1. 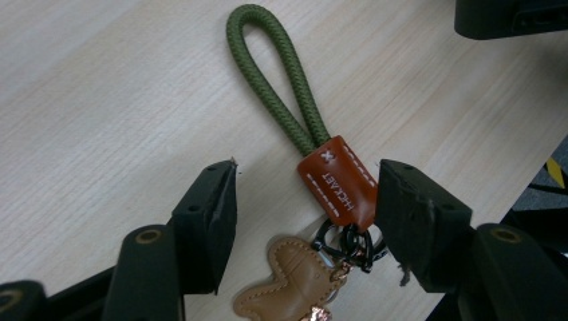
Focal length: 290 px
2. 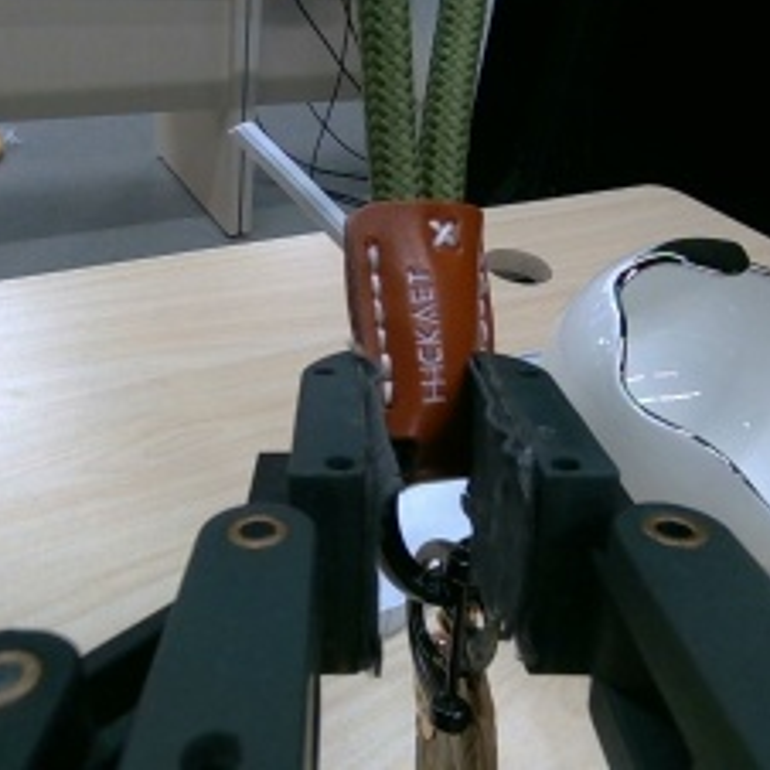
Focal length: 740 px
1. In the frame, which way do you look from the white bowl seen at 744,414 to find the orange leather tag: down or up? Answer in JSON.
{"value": "up"}
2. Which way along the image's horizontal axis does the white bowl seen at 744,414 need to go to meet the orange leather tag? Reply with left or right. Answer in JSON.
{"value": "left"}
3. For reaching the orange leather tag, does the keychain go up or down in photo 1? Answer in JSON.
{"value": "up"}
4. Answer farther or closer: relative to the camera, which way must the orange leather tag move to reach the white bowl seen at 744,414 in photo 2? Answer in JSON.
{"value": "farther"}
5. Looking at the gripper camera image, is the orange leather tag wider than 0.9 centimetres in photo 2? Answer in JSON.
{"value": true}
